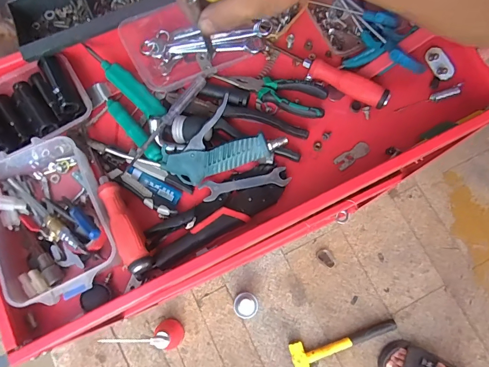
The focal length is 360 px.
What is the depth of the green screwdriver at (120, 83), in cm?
50.0
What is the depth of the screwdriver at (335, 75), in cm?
50.7
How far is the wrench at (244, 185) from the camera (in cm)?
47.0
